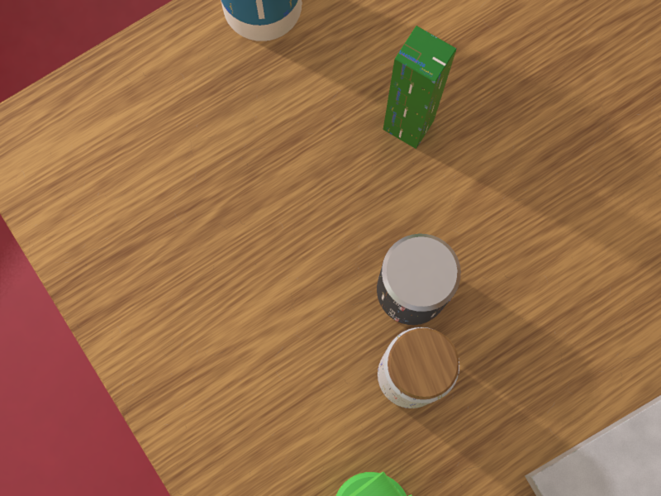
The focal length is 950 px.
the camera and the surface at (24, 194) more than 50cm apart? Yes
From the can at (417, 279), how far is the jar at (418, 368)? About 9.2cm
How far from the camera would you say the surface at (254, 13) is? About 98.2cm
